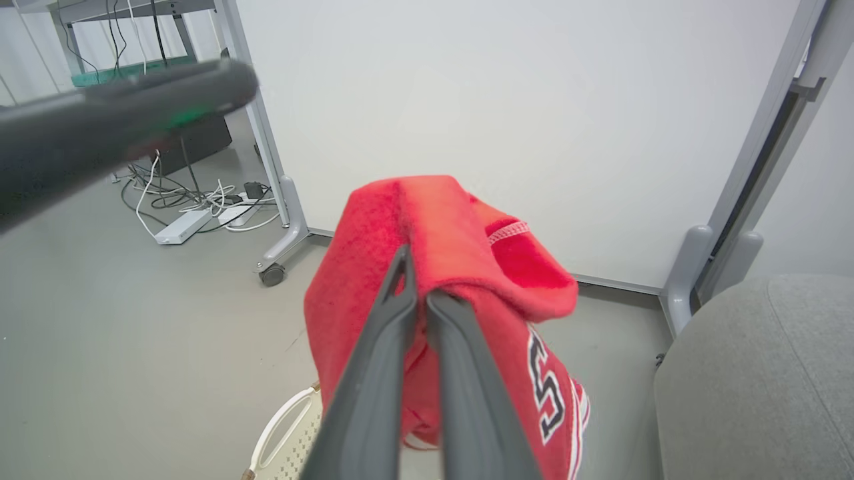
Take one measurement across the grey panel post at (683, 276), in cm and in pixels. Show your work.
Physical span ≈ 20.5 cm
Edges: (669, 326), (698, 225)
Span in the image = √((698 - 669)² + (326 - 225)²) = 105 px
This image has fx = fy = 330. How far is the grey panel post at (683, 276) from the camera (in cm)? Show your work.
Distance from the camera = focal length × physical span / span in the image = 330 × 20.5 / 105 = 64.4 cm
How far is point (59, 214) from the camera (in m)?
1.358
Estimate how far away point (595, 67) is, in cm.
51.7
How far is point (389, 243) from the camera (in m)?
0.100
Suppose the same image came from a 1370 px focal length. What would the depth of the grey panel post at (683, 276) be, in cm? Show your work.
Distance from the camera = focal length × physical span / span in the image = 1370 × 20.5 / 105 = 267.5 cm
